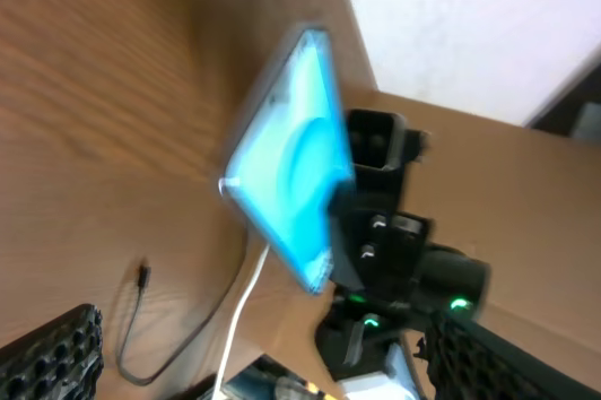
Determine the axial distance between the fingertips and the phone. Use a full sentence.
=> The approach-axis offset between the TCP and the phone is 5.4 cm.
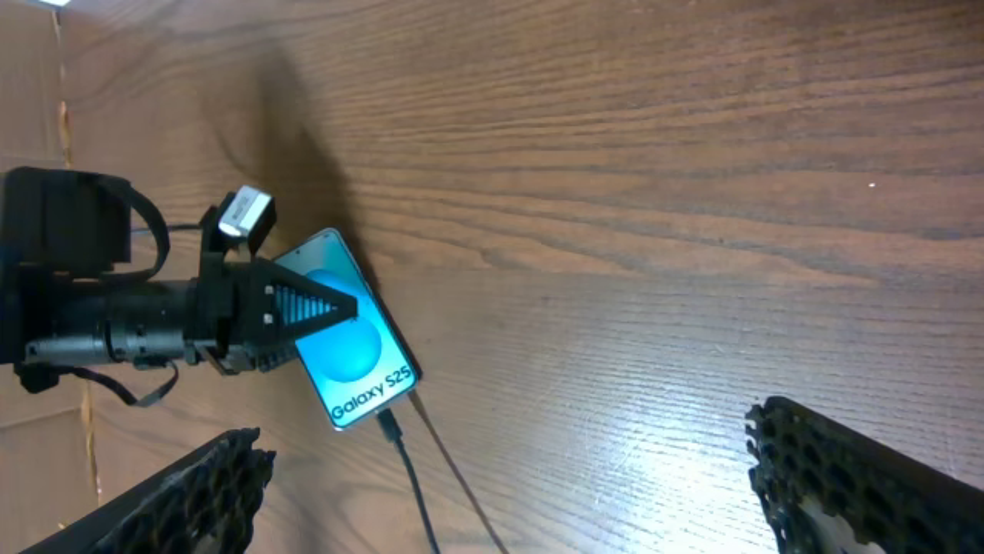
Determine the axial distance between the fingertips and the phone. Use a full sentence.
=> The approach-axis offset between the TCP and the phone is 23.9 cm.
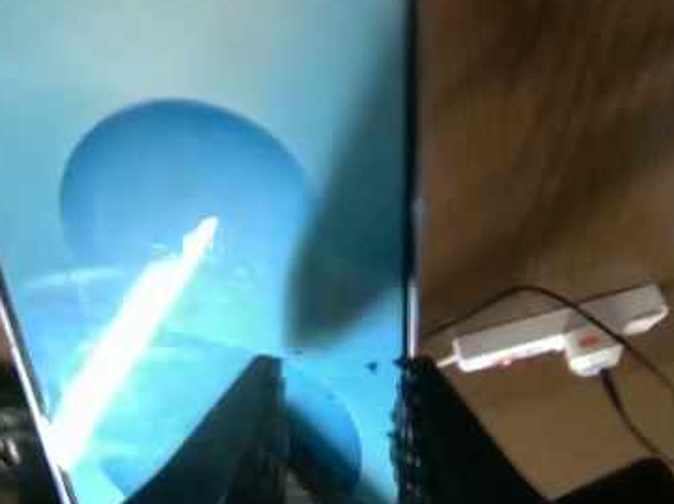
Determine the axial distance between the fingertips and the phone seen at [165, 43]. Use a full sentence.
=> The approach-axis offset between the TCP and the phone is 1.3 cm.
